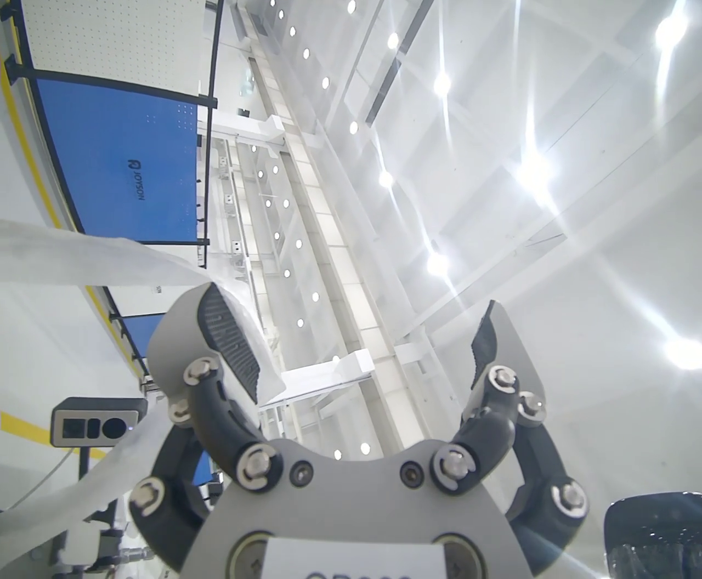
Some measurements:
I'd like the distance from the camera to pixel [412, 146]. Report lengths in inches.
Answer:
208.6
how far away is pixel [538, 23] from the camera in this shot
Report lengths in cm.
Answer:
328.9
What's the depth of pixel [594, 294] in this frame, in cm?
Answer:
333.5
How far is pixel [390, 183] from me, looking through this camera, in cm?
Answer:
581.9
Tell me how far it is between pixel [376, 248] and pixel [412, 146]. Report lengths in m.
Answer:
2.240
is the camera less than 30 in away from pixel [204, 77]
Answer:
No
